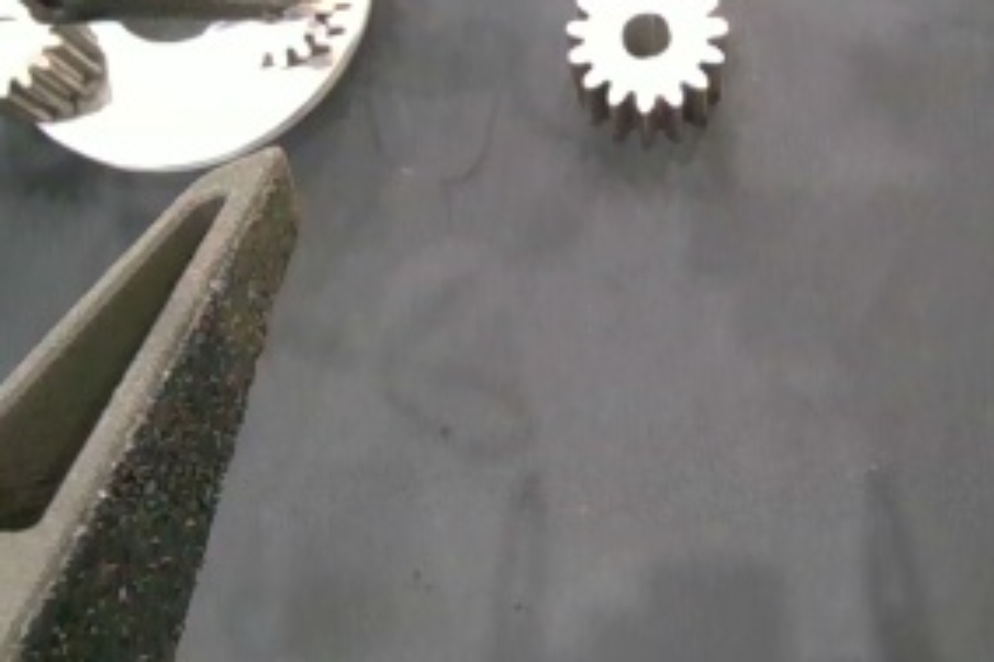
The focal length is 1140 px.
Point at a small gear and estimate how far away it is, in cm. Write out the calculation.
Position in the image: (649, 57)
Edge pixels: (572, 52), (722, 52)
Apparent span = 722 - 572 = 150 px
True span: about 4.7 cm
Depth = focal length * true span / apparent span = 1140 * 4.7 / 150 = 35.7 cm
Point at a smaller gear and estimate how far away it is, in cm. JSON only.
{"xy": [19, 61], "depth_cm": 36.3}
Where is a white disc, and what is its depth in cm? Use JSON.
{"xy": [204, 106], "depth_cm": 38.1}
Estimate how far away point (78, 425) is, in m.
0.091
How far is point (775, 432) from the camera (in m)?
0.351
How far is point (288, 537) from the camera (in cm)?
35.3
